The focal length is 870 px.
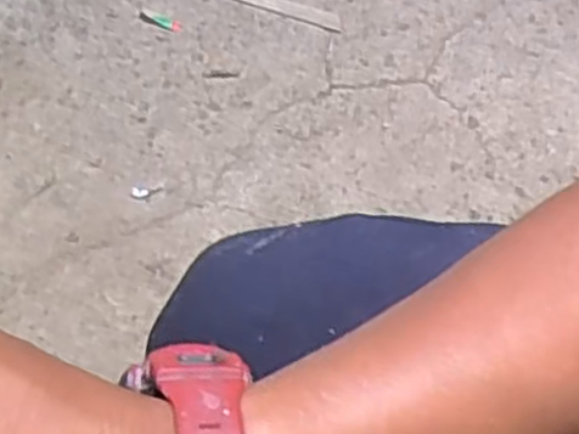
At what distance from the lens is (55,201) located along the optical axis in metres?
0.882

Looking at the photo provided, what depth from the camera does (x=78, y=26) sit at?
3.163ft

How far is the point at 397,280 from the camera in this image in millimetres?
464

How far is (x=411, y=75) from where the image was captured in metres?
0.918

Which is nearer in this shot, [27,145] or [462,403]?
[462,403]

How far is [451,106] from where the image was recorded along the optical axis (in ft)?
2.959

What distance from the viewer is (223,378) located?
0.947ft

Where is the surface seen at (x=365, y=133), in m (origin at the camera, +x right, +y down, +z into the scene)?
(0.078, -0.086, 0.890)

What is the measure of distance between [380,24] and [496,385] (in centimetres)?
71.1

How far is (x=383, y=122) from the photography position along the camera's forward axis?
0.893m

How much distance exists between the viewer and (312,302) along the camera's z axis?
0.467 metres

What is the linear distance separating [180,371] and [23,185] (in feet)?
2.140

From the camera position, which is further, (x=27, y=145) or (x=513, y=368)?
(x=27, y=145)

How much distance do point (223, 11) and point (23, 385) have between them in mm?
756

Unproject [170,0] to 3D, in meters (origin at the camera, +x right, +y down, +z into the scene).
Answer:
(-0.129, -0.236, 0.966)

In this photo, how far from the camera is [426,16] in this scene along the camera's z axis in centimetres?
94.5

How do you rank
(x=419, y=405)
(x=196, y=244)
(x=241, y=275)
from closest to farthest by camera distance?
(x=419, y=405) < (x=241, y=275) < (x=196, y=244)

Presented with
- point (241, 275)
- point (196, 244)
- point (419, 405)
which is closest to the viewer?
point (419, 405)

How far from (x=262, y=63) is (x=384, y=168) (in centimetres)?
18.0

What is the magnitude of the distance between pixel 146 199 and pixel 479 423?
629 millimetres

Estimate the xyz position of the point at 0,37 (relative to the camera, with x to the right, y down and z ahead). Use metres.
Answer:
(-0.310, -0.194, 0.965)

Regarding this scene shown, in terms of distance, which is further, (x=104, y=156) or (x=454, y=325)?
(x=104, y=156)

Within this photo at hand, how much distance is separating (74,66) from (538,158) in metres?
0.495
